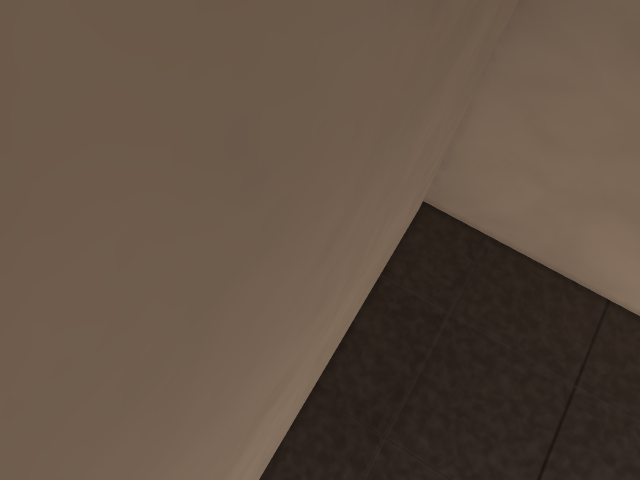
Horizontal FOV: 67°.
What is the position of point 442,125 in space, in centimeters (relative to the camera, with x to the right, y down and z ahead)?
(28.1, -26.3, 110.8)

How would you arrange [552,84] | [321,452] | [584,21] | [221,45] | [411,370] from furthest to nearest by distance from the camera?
[411,370], [321,452], [552,84], [584,21], [221,45]

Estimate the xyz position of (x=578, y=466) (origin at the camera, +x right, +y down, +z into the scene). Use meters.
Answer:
(1.044, 0.914, 1.952)

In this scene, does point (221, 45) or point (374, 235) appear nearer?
point (221, 45)

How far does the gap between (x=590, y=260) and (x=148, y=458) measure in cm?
212.5

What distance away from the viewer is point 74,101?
11.8 centimetres

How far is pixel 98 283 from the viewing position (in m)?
0.169

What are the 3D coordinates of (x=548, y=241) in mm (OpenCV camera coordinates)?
(991, 7, 2097)

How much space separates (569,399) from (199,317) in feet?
7.174

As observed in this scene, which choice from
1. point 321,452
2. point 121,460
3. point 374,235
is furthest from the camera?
point 321,452

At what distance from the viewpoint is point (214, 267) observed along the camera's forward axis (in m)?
0.263

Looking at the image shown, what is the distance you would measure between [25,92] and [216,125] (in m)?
0.086

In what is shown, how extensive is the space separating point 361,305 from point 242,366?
5.582 feet

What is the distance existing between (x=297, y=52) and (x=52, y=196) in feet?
0.428

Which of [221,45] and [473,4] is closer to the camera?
[221,45]

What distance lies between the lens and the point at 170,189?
7.09 inches

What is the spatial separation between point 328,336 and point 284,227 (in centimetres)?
99.2

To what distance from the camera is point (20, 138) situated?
110 mm

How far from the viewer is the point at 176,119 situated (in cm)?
16.1

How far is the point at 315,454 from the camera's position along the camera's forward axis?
1953mm

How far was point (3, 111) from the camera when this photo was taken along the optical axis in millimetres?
103

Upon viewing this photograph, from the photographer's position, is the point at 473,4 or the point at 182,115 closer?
the point at 182,115

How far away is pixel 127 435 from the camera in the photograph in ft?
0.907
